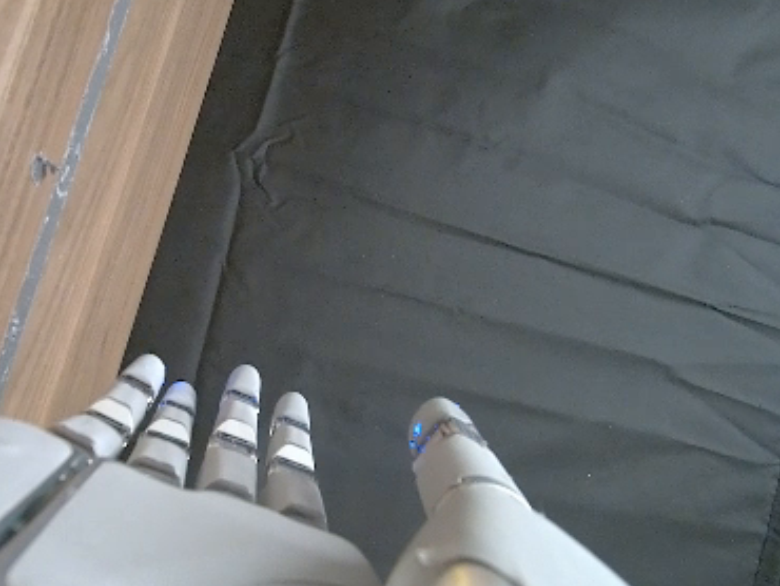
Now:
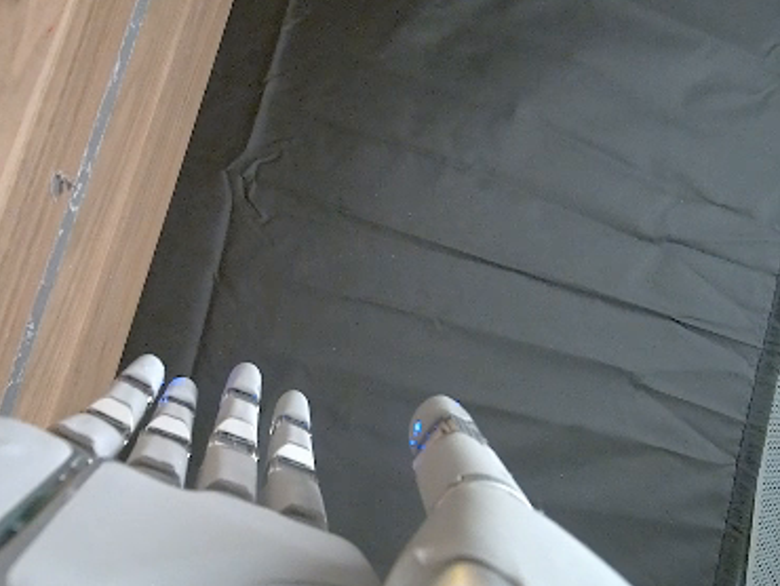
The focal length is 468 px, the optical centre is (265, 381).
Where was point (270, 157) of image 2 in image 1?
[281, 137]
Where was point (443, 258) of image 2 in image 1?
[465, 243]
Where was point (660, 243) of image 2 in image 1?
[704, 226]
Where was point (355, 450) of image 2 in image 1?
[368, 446]
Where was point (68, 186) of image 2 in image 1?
[52, 170]
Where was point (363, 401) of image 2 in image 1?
[377, 395]
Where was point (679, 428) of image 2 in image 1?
[719, 426]
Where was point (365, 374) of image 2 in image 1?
[380, 366]
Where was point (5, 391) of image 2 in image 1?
out of view
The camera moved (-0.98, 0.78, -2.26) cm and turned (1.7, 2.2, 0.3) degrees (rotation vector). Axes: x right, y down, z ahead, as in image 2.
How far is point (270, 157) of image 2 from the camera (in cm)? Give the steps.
In image 1: (281, 137)
Lens distortion: small, but non-square pixels can throw off triangulation
Depth by eye: about 57.3 cm
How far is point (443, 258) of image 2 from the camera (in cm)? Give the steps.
In image 1: (465, 243)
Lens distortion: small, but non-square pixels can throw off triangulation
Depth by eye: about 59.1 cm
